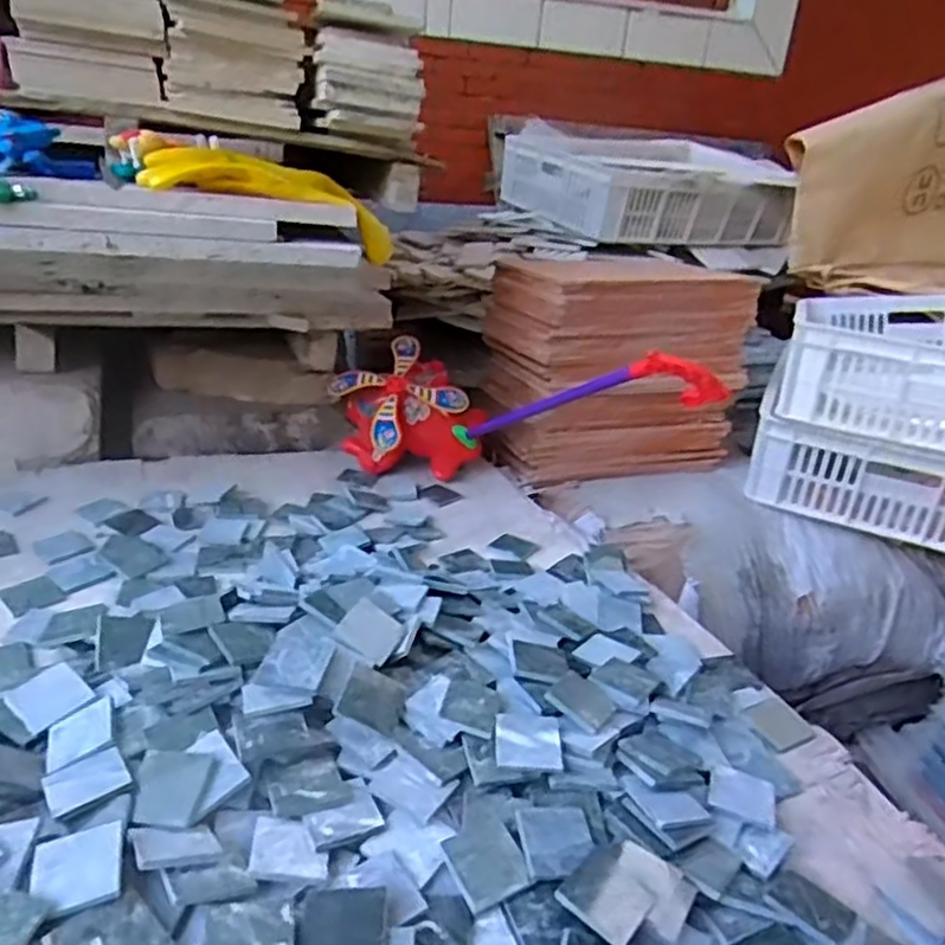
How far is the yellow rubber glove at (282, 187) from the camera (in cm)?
93.4
